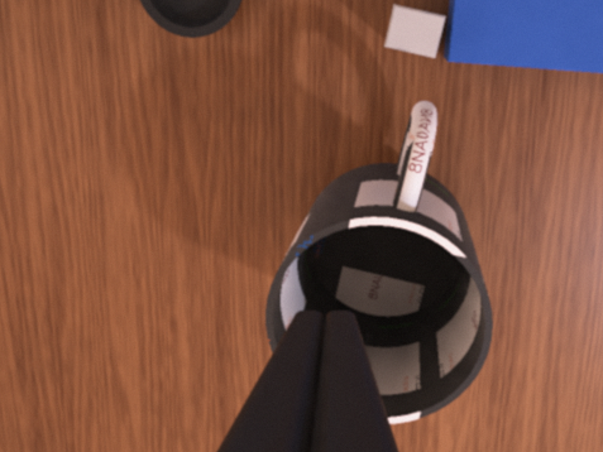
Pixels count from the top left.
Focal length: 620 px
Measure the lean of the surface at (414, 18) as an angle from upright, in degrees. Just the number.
89
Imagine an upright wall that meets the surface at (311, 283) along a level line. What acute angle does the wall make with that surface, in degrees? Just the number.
0
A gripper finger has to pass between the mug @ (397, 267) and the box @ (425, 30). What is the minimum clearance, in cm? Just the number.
1.8
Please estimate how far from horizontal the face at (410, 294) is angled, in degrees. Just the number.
0
